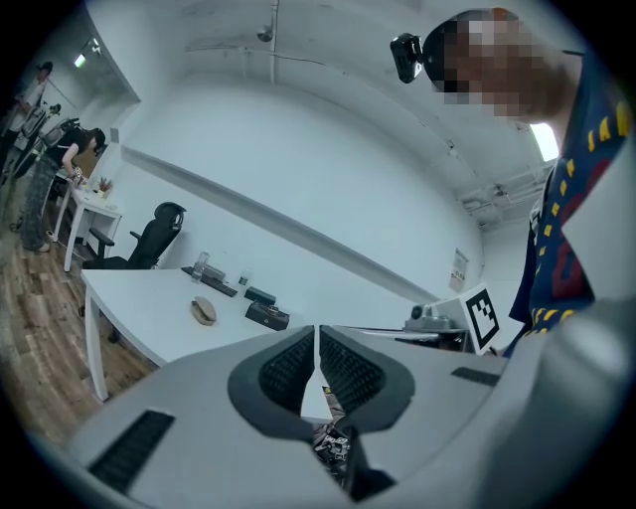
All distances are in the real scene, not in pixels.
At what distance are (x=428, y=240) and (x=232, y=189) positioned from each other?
6.711ft

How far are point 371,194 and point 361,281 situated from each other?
859 mm

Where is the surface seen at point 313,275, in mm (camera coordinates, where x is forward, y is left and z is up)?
(1332, 40, -196)

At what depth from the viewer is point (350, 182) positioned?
1.317 m

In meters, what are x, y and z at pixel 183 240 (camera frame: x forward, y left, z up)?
(1.115, 1.247, 0.130)

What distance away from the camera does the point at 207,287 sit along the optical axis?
33.53 inches

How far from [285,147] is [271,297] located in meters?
1.358

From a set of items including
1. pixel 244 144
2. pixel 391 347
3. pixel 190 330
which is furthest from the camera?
pixel 244 144

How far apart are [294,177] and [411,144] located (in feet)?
5.289

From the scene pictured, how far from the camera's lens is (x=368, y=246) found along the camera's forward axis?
1.300 metres

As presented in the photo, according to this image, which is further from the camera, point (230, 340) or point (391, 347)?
point (230, 340)

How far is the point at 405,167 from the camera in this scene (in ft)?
4.916

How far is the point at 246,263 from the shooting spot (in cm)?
122.7

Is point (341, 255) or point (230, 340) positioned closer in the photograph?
point (230, 340)

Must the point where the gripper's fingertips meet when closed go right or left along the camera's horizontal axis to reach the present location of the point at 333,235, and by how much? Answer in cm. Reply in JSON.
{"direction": "right", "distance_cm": 12.1}

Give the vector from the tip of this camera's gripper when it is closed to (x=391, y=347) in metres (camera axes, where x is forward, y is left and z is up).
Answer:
(-0.042, -0.031, 0.003)

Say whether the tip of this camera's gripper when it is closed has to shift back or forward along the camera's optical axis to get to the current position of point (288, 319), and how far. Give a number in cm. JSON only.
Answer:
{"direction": "forward", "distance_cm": 73.8}

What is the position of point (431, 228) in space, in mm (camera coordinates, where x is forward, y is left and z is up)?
(1502, -1333, 305)

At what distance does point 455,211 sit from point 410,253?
1.202 m

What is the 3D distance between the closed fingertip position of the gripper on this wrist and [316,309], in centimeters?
128.7

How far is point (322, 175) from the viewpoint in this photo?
1.265 m

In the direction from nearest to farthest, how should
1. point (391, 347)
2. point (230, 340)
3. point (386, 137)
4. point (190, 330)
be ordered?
point (391, 347)
point (190, 330)
point (230, 340)
point (386, 137)

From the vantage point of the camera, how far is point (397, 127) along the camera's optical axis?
137.6 centimetres

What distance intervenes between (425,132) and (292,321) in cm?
242.7

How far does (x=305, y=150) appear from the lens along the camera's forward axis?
1253 millimetres

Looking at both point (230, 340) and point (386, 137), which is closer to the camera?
point (230, 340)

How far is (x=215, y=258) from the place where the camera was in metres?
1.171
